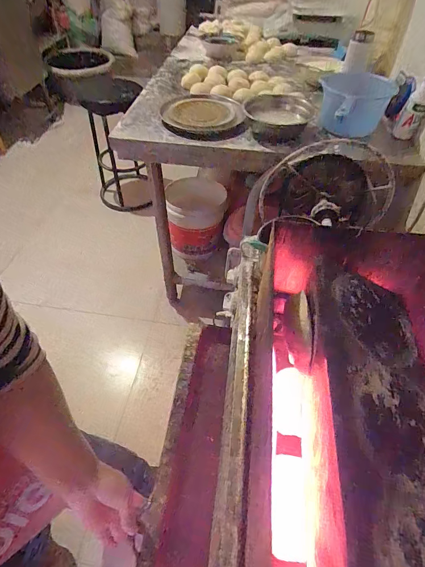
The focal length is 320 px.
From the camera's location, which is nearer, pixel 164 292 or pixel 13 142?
pixel 164 292

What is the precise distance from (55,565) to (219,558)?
0.75 meters

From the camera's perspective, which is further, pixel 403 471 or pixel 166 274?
pixel 166 274

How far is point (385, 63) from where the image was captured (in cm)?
96.8

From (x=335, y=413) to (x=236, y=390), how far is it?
19.7 cm

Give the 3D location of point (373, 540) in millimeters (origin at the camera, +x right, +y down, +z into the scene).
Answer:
(145, 232, 285)

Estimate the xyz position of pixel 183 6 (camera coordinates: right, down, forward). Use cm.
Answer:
(-18.3, -176.8, 201.8)

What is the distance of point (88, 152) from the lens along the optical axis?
2.12 meters

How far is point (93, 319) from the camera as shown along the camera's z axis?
1376 mm

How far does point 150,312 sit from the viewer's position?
4.519ft

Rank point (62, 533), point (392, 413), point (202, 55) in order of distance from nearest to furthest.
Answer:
point (392, 413)
point (62, 533)
point (202, 55)

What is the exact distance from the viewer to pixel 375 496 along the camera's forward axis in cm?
30.8

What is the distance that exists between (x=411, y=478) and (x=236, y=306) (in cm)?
41.0

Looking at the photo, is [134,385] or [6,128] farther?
[6,128]

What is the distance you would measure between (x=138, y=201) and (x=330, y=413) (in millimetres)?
1957

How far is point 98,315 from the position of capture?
4.541ft

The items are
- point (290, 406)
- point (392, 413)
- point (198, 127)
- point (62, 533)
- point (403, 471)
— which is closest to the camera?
point (403, 471)

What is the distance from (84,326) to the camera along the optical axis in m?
1.36

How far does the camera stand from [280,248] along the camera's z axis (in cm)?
55.2

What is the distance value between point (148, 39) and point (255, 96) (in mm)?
2034

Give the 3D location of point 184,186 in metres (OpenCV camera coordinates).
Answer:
(-0.122, -0.428, 1.396)

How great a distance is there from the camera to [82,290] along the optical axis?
143.7 cm

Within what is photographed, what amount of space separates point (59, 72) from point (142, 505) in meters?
2.55
